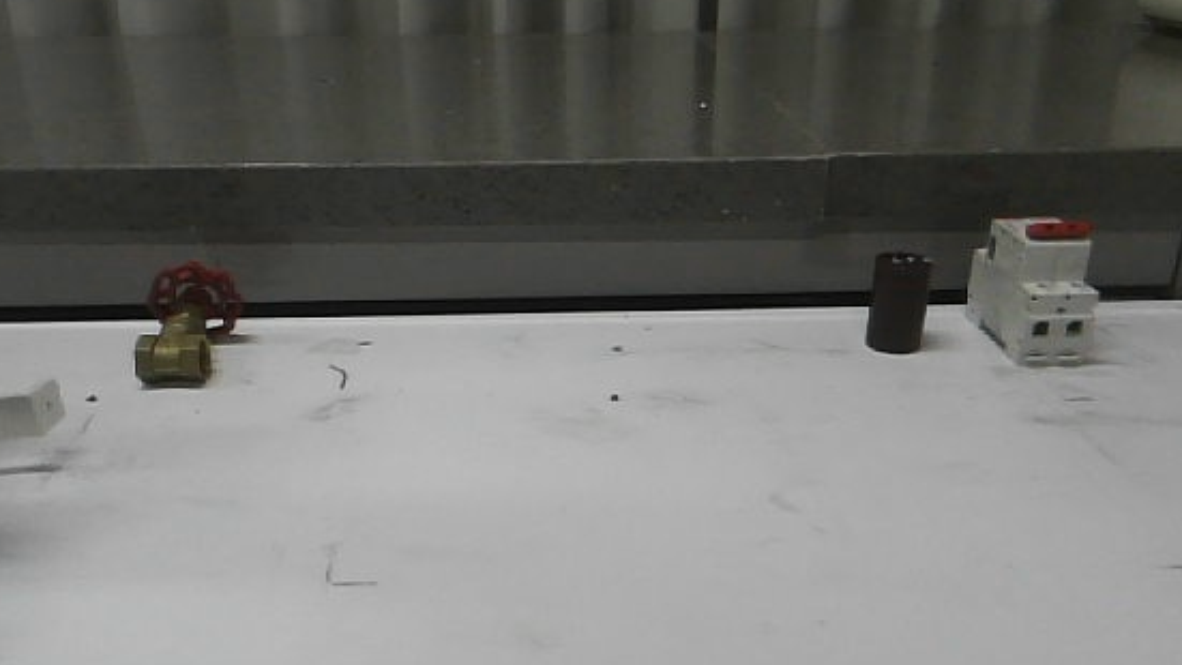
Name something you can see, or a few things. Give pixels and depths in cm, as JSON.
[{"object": "dark brown cylinder coupling", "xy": [902, 279], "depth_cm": 57.4}, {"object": "brass valve red handwheel", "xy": [191, 301], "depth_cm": 59.8}, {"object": "grey stone countertop", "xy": [297, 131], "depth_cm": 125.5}]
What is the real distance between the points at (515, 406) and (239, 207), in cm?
21.7
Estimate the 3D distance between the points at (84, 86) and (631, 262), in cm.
90.9
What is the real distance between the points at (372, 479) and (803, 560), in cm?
19.1
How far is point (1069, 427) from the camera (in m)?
0.51
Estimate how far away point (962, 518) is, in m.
0.44
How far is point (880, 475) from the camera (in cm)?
47.3
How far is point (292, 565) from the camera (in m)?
0.41
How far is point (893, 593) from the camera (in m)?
0.39
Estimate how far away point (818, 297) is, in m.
0.66
